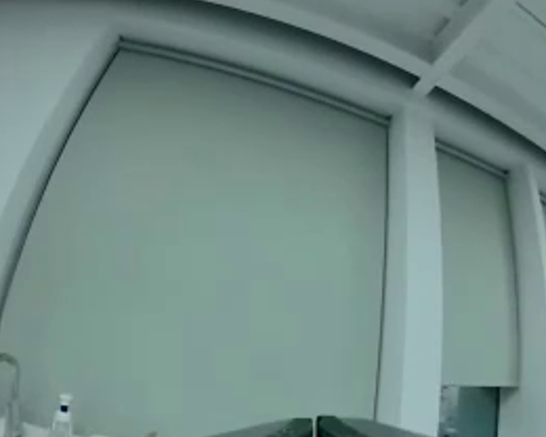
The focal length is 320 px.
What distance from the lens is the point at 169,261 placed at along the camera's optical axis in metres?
1.136

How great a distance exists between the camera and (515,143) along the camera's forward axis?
1743mm

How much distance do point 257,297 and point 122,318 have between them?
48.3 centimetres

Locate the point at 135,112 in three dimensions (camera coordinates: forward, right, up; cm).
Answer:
(137.4, -60.9, 47.8)

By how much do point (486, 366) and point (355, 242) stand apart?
934 mm

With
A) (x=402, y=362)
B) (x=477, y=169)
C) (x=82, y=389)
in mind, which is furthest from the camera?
(x=477, y=169)

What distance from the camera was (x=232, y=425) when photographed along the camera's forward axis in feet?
3.078

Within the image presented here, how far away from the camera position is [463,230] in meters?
1.538

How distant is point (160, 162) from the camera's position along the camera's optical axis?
1.296m

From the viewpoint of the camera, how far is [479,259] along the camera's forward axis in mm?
1491

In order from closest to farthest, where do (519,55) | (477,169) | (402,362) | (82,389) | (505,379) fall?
(82,389) < (402,362) < (505,379) < (519,55) < (477,169)

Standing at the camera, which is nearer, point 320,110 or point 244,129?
point 244,129

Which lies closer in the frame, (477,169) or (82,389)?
(82,389)

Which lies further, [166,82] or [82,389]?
[166,82]

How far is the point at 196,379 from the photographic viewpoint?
0.984 meters

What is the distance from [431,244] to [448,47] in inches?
39.26

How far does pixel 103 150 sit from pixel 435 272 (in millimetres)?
1470

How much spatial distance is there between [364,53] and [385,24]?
7.68 inches

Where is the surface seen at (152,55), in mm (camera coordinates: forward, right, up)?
(1534, -614, 829)

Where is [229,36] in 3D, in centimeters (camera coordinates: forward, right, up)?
(144.9, -21.5, 86.4)

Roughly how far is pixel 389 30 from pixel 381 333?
1.506 meters

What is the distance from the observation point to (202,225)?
1.224 metres

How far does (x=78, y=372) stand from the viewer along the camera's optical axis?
907mm
